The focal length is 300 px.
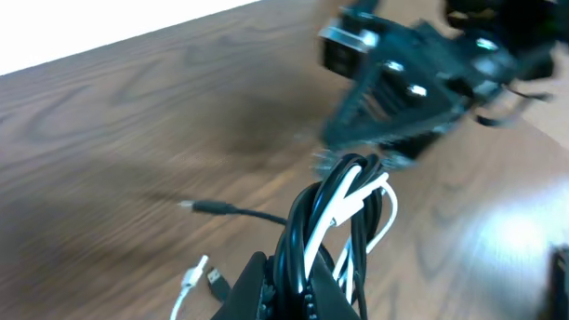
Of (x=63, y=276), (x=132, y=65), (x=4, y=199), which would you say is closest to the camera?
(x=63, y=276)

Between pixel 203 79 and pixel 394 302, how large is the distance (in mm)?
415

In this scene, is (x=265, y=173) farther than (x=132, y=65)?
No

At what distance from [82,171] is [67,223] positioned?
0.06m

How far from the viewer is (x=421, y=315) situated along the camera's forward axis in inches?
14.00

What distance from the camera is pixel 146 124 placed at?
39.9 centimetres

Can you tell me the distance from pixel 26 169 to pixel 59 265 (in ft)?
0.38

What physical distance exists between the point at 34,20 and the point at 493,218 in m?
0.72

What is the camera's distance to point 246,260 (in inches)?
13.11

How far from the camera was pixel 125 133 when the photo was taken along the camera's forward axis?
38.2 cm

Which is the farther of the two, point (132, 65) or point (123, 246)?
point (132, 65)

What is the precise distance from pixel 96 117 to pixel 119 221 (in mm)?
150

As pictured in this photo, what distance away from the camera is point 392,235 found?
41.2cm

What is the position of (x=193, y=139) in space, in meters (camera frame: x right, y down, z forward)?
(-0.122, -0.028, 0.408)

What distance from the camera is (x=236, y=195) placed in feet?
1.23

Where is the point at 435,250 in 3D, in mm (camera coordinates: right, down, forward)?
(213, 128, 419)

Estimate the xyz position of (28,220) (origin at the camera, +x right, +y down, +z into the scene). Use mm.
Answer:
(-249, 59, 292)

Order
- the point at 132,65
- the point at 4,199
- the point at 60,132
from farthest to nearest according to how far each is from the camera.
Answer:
the point at 132,65
the point at 60,132
the point at 4,199

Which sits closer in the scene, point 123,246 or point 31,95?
point 123,246

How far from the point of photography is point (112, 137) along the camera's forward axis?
373 mm

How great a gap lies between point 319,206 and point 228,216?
11.01 inches

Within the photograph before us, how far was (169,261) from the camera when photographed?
0.31m

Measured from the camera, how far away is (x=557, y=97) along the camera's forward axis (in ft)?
2.24
